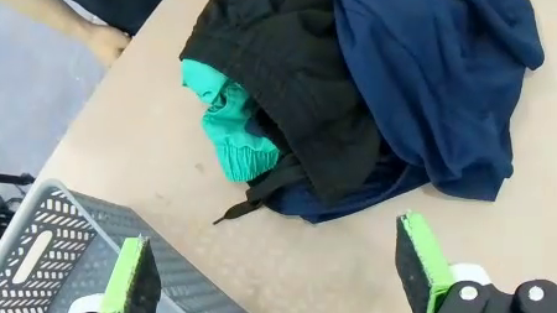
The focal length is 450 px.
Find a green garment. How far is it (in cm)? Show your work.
Location: (248, 156)
Edges: (202, 63), (258, 174)
Apparent span = √((258 − 202)² + (174 − 63)²) = 124 px
Physical span ≈ 11.4 cm
Depth = focal length × physical span / apparent span = 450 × 11.4 / 124 = 41.4 cm
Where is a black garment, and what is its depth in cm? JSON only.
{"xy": [264, 30], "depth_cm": 35.9}
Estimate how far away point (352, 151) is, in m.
0.357
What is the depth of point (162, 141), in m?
0.506
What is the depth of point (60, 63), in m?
1.710
